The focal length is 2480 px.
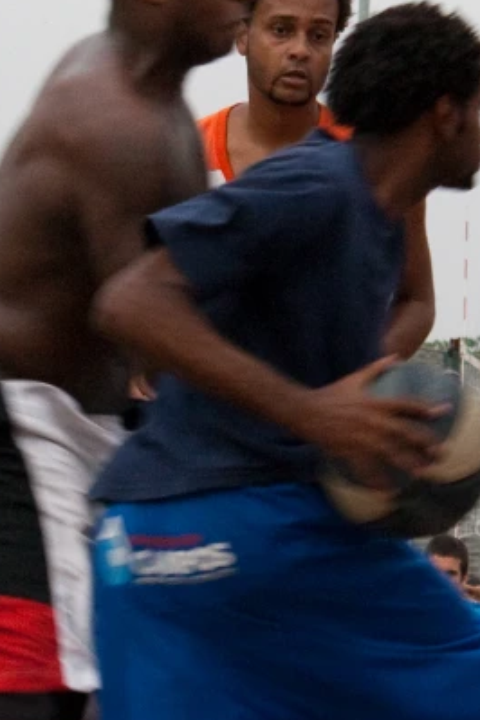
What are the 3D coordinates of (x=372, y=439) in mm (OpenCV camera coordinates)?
(180, 108, 3359)

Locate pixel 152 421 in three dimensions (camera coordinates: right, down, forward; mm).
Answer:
(-129, 91, 3663)

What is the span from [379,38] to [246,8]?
1.63 ft

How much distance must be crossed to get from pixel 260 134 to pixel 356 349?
1.79 metres

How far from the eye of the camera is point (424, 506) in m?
3.42

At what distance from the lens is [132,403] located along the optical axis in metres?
4.14

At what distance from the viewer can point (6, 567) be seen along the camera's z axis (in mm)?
3813

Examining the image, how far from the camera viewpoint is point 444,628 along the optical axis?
3.59 meters

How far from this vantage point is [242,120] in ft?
17.9

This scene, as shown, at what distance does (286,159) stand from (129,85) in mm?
489

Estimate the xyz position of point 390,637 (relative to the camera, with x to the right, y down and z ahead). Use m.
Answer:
(0.22, 0.40, 3.56)

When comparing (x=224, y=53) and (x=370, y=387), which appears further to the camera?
(x=224, y=53)

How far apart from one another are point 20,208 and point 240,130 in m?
1.57

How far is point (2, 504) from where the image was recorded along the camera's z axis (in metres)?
3.86

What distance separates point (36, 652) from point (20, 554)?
158 mm

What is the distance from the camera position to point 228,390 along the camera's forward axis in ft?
11.1

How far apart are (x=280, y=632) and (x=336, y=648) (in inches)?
3.3

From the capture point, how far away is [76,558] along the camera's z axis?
3.83 m

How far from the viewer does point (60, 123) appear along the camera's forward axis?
386 centimetres

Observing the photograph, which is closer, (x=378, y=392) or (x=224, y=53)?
(x=378, y=392)
